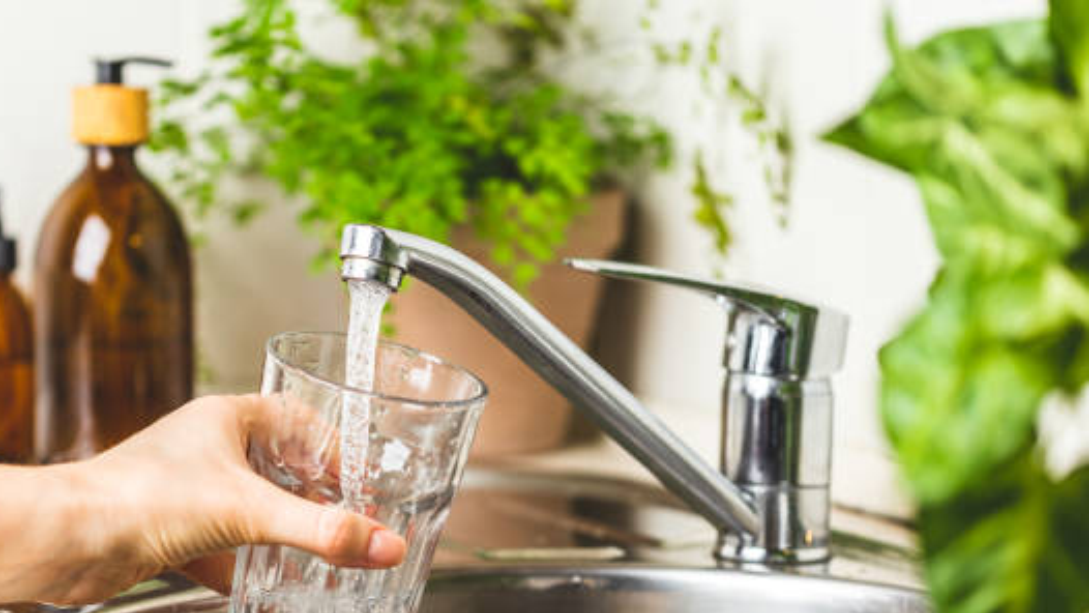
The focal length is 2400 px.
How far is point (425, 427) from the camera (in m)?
0.804
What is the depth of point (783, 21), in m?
1.080
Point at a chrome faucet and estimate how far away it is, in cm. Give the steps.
Location: (752, 390)
Opposite edges: (350, 224), (827, 473)
Apparent size = √((827 - 350)² + (473 - 224)²) = 538 px
Actual size ≈ 21.2 cm
Distance = focal length × actual size / apparent size = 2400 × 21.2 / 538 = 94.6 cm
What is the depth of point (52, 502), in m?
0.827
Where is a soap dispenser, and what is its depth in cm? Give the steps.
Location: (108, 284)
Opposite edges: (100, 450), (121, 61)
Apparent size = √((121 - 100)² + (450 - 61)²) = 390 px
Actual size ≈ 18.2 cm
Distance = focal length × actual size / apparent size = 2400 × 18.2 / 390 = 112.0 cm
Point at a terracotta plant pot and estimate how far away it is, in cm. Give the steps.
Location: (491, 359)
Opposite edges: (473, 452), (605, 191)
Apparent size = √((605 - 473)² + (452 - 191)²) = 292 px
Actual size ≈ 14.0 cm
Distance = focal length × actual size / apparent size = 2400 × 14.0 / 292 = 115.1 cm
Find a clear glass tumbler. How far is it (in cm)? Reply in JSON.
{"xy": [402, 489], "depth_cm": 82.0}
